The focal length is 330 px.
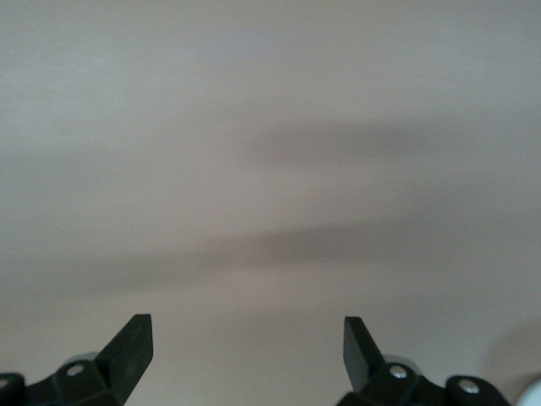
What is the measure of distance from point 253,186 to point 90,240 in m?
0.138

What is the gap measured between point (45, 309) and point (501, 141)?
1.319 ft

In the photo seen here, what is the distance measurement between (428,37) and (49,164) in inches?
11.59

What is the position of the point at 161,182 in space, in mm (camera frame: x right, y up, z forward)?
(-86, 17, 251)

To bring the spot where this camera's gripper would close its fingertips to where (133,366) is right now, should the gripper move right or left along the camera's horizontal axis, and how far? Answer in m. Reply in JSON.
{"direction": "left", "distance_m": 0.045}

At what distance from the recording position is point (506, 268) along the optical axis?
295mm

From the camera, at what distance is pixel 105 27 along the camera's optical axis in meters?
0.219

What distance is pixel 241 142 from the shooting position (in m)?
0.247

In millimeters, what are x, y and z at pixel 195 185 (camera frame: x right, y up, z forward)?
(-60, 14, 254)

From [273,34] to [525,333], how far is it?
0.358 meters

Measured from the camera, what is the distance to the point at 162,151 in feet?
0.803

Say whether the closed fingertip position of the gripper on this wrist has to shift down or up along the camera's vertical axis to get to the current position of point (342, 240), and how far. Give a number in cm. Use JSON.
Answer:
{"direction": "up", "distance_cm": 2.9}

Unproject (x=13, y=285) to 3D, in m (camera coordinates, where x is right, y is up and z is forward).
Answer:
(-0.213, -0.067, 0.266)

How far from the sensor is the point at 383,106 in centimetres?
24.7

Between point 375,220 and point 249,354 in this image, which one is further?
point 249,354

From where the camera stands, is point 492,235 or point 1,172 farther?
point 492,235

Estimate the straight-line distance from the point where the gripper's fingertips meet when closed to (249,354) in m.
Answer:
0.159

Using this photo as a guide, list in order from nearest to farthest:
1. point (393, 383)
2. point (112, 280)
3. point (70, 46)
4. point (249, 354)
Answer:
point (393, 383), point (70, 46), point (112, 280), point (249, 354)

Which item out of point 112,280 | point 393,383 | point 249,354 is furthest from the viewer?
point 249,354

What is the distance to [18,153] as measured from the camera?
0.238m

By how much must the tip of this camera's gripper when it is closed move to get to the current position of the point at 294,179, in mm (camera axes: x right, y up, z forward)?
(28, 79, 94)

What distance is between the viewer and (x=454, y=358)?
1.047 ft

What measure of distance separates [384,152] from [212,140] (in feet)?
0.437

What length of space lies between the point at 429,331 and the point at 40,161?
0.362 metres

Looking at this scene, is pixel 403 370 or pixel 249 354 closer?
pixel 403 370

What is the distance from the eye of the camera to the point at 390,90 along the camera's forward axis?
24.4 centimetres

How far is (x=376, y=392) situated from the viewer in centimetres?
9.5
